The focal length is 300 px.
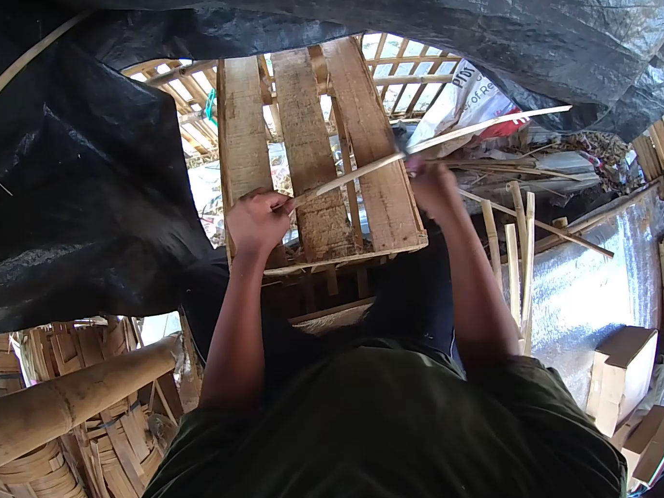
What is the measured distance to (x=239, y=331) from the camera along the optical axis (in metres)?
0.392

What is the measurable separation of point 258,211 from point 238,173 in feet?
0.452

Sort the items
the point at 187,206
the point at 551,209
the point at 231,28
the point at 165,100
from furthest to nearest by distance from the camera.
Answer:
the point at 551,209, the point at 187,206, the point at 165,100, the point at 231,28

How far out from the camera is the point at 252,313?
1.361ft

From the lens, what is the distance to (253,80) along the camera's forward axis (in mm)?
549

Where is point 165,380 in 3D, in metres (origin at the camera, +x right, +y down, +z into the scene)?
(-0.445, 0.369, 0.665)

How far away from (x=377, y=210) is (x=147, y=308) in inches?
24.43

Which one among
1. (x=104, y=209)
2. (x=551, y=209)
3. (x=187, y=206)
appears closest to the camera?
(x=104, y=209)

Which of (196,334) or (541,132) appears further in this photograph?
(541,132)

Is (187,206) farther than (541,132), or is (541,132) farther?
(541,132)

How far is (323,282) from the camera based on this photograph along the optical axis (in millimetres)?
770

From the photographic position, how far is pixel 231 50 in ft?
1.688

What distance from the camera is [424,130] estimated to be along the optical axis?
1022mm

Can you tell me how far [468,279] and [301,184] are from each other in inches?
12.71

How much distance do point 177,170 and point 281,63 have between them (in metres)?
0.474

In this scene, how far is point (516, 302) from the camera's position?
2.115 ft

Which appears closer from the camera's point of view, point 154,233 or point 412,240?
point 412,240

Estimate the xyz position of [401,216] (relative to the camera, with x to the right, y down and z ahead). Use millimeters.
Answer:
(124, -57, 516)

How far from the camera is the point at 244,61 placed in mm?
550

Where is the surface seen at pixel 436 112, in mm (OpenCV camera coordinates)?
(396, -498, 974)

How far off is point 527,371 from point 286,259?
0.402m

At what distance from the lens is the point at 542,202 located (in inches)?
51.78

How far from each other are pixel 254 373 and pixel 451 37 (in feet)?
2.006
